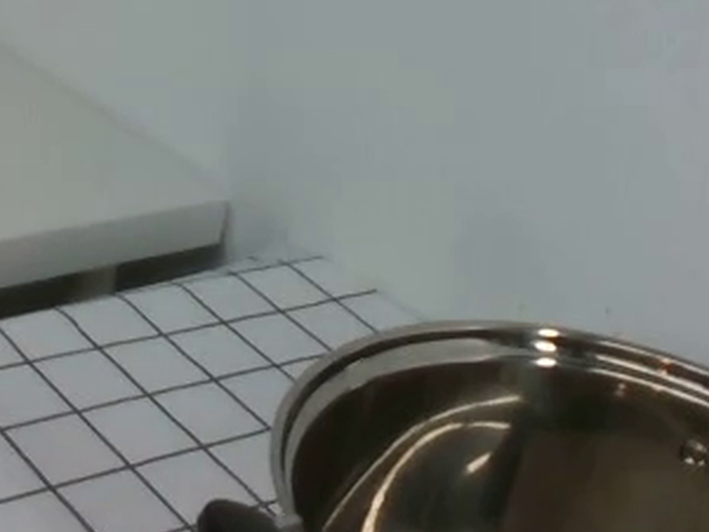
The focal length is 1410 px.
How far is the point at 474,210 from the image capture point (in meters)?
0.754

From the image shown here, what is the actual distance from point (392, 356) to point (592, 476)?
0.089m

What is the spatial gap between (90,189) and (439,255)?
0.803ft

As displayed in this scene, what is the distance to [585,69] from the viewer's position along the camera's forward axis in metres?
0.683

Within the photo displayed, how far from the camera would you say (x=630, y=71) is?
66.4 centimetres

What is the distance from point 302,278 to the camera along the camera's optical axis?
34.29 inches

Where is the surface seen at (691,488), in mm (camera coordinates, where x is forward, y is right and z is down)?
(509, 118, 78)

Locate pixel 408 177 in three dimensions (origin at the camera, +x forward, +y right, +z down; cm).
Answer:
(78.7, 3.0, -4.9)

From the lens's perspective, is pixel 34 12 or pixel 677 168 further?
pixel 34 12

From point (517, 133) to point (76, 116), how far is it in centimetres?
39.1

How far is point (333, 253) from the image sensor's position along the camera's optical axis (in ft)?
2.772

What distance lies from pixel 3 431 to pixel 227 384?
0.424ft

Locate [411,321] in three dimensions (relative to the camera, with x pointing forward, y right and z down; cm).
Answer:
(80.3, 3.2, 3.1)

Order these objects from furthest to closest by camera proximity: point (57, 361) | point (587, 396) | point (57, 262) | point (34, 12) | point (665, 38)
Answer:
1. point (34, 12)
2. point (57, 262)
3. point (57, 361)
4. point (665, 38)
5. point (587, 396)

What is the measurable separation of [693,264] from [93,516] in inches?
11.54

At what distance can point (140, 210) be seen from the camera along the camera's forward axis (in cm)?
88.4

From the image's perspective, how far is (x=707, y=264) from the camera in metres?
0.649

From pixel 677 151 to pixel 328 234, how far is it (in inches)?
10.06

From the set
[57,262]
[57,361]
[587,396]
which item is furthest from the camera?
[57,262]

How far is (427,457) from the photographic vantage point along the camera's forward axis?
1.635ft

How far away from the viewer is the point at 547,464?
20.12 inches

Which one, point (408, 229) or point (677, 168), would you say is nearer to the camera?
point (677, 168)
